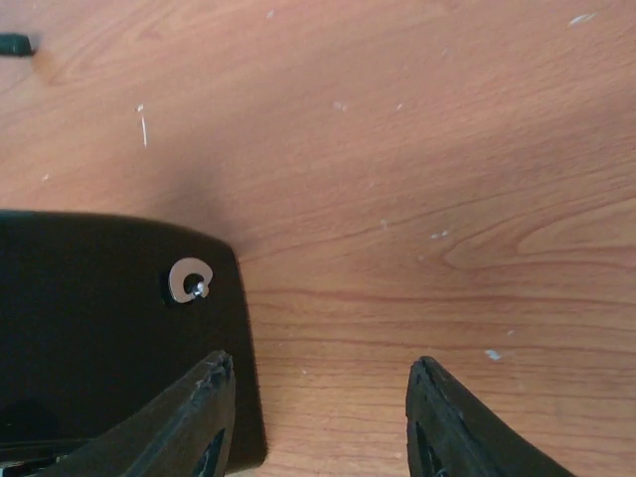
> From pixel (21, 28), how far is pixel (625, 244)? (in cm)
47.6cm.
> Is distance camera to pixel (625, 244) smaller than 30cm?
Yes.
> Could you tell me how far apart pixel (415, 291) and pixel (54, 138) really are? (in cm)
28.3cm.
